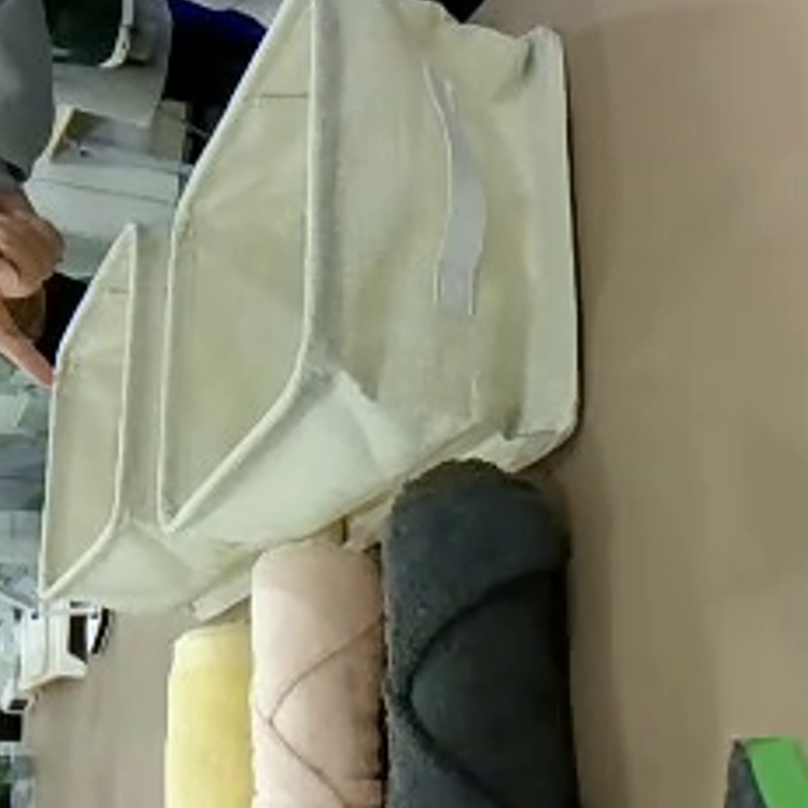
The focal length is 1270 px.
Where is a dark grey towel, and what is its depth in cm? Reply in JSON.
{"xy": [484, 802], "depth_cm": 48.4}
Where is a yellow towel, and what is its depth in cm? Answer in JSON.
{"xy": [204, 739], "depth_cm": 79.5}
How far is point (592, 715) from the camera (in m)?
0.52
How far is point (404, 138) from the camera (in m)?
0.55
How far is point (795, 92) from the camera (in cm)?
44.3
